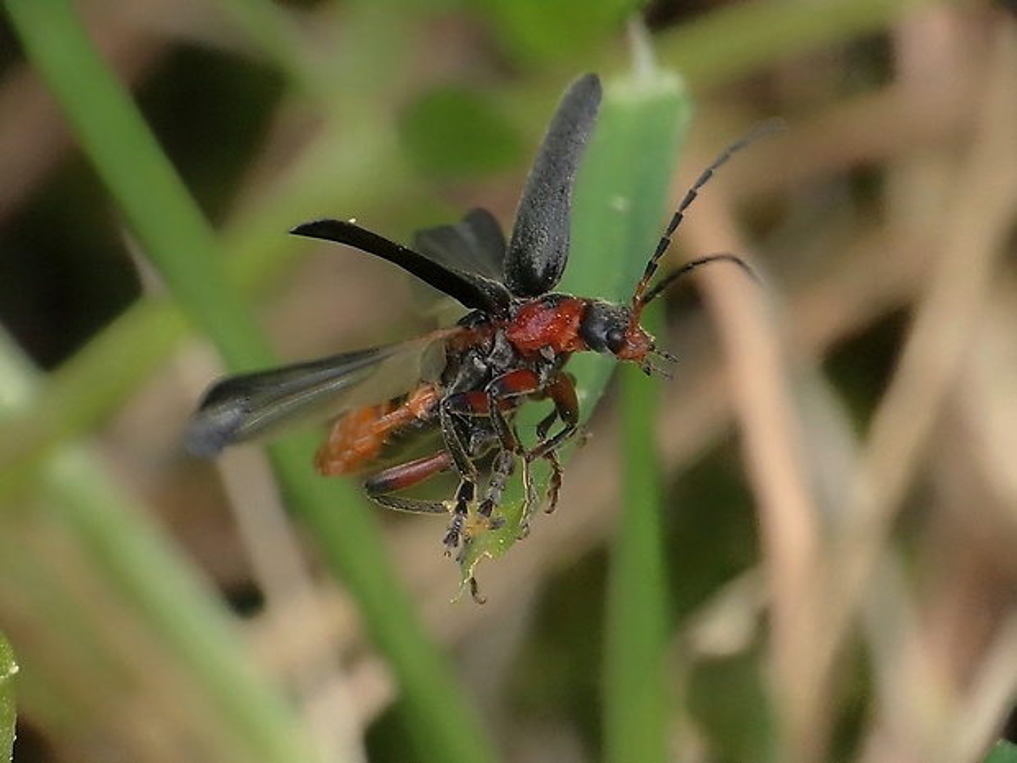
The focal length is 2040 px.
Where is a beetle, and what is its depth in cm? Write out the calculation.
Pixel: (468, 350)
Edge pixels: (197, 453), (743, 138)
Size in pixels = √((743 - 197)² + (453 - 138)²) = 630 px
Real size ≈ 2.2 cm
Distance = focal length · real size / size in pixels = 2040 · 2.2 / 630 = 7.1 cm
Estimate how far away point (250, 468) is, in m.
0.093
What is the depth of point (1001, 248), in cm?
9.5
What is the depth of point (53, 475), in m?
0.081
